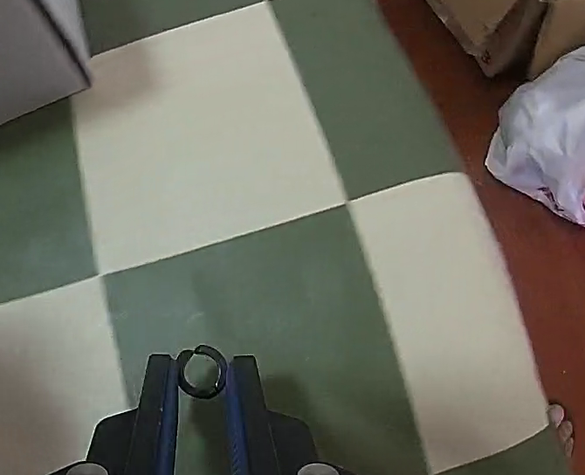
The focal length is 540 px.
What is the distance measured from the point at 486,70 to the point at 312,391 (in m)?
0.622

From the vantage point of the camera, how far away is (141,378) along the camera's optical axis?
144 millimetres

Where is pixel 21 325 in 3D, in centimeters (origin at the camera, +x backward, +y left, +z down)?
(-14.9, 8.3, 2.8)

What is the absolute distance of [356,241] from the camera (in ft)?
0.506

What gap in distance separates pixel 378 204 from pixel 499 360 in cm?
5.8

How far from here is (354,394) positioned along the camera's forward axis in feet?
0.466

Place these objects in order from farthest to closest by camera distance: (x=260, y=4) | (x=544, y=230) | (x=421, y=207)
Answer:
(x=544, y=230) > (x=260, y=4) > (x=421, y=207)

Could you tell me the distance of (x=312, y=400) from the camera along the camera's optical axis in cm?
14.2

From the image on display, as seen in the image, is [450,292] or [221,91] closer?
[450,292]

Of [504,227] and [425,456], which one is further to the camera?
[504,227]

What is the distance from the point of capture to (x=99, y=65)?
0.577ft

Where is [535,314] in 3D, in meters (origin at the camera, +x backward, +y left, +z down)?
(-0.588, -0.291, 0.089)

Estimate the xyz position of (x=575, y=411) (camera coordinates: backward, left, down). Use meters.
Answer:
(-0.552, -0.343, 0.201)

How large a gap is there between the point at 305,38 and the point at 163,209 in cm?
7.6

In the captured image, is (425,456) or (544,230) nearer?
(425,456)

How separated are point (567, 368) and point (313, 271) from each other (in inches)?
21.49

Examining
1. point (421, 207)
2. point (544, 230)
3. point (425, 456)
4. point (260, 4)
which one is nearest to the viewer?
point (425, 456)

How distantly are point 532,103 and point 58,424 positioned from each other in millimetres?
585

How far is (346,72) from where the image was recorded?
0.561 feet

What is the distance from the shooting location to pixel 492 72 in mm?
648

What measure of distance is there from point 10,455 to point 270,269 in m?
0.098

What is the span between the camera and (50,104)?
0.565ft

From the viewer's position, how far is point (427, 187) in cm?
15.9
